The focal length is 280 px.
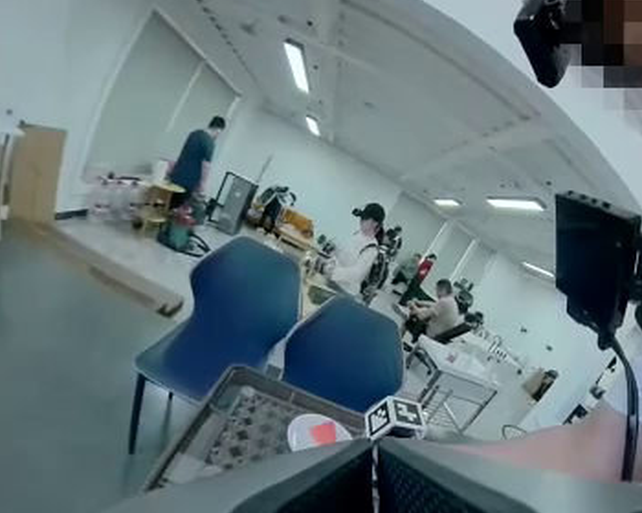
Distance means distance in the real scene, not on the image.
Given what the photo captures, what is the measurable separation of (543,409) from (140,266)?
401.4cm

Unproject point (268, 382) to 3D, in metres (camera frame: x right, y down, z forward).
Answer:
(-0.132, 0.296, 0.619)

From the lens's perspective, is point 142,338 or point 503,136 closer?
point 142,338

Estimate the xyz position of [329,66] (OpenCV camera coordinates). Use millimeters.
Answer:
(39, -2326, 3154)

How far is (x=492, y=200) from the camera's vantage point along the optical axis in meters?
3.32

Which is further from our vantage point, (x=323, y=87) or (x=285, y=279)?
(x=323, y=87)

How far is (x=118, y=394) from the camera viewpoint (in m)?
0.97

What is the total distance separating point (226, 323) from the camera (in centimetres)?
105.6

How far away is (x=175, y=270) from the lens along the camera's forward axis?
2848 mm

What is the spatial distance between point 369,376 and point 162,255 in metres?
2.92

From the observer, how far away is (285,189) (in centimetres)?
567.6

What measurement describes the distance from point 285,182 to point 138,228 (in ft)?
10.10

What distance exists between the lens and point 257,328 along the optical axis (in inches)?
41.07

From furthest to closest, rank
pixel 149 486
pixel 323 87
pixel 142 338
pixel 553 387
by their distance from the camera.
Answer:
pixel 323 87
pixel 553 387
pixel 142 338
pixel 149 486

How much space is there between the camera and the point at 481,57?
1.37 metres

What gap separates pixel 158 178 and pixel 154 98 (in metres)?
1.45

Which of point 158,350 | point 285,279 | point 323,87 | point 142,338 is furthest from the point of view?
point 323,87

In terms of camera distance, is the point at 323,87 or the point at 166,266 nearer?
the point at 166,266

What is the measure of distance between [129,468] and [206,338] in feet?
1.82

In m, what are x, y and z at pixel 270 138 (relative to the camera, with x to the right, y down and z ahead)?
(-1.068, -2.458, 5.713)

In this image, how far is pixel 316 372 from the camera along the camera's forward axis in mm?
901

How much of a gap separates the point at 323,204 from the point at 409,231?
182.2cm

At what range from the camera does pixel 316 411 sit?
60.7cm
